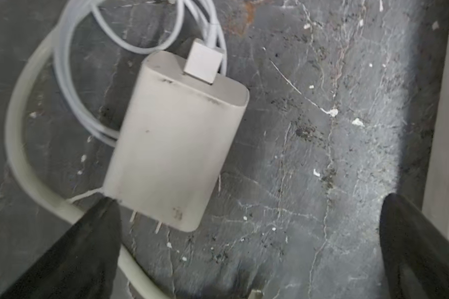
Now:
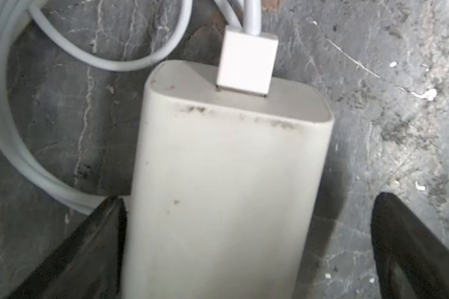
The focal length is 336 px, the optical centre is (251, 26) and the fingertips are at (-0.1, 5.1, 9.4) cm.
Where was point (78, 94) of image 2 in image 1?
[110, 62]
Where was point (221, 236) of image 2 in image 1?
[168, 158]
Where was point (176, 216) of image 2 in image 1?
[145, 140]
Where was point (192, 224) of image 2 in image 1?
[153, 146]
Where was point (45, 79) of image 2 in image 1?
[92, 49]
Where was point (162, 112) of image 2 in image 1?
[148, 78]
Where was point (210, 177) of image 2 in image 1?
[168, 122]
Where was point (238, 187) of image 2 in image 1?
[182, 132]
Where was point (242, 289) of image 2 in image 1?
[175, 193]
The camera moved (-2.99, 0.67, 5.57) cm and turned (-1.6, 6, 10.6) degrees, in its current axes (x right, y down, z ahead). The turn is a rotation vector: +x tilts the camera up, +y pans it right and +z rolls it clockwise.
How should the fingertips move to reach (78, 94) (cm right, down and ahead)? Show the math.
Match in image 1: (110, 62)
Lens distortion: small, but non-square pixels can throw off triangulation
Depth ≈ 10.9 cm
Right of the camera = (x − centre x) × depth / focal length = (78 − 251) × 10.9 / 336 = -5.6 cm
Down from the camera = (y − centre y) × depth / focal length = (94 − 26) × 10.9 / 336 = 2.2 cm
From the fingertips = (right, down, depth) − fingertips = (-5.6, 2.2, 10.9) − (-0.1, 5.1, 9.4) = (-5.5, -2.9, 1.5) cm
Is that point where the fingertips would close? no
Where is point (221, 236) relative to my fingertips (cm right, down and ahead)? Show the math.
Match in image 1: (168, 158)
Lens distortion: small
Corrected for the turn = (168, 158) rotated by (1.6, -6, -10.6) degrees = (157, 167)
Disparity in y = 167 − 236 = -69 px
Pixels from centre = 167 − 26 = 141 px
Depth = (focal length × move down − pixels from centre × move ahead) / disparity = (336 × 0.67 − 141 × 5.57) / (-69) = (225.12 − 785.37) / (-69) = -560.25 / (-69) = 8.1 cm
Right of the camera ≈ -0.7 cm
Down from the camera ≈ 4.8 cm
From the fingertips = (right, down, depth) − fingertips = (-0.7, 4.8, 8.1) − (-0.1, 5.1, 9.4) = (-0.6, -0.3, -1.3) cm
Is that point where the fingertips would close? yes
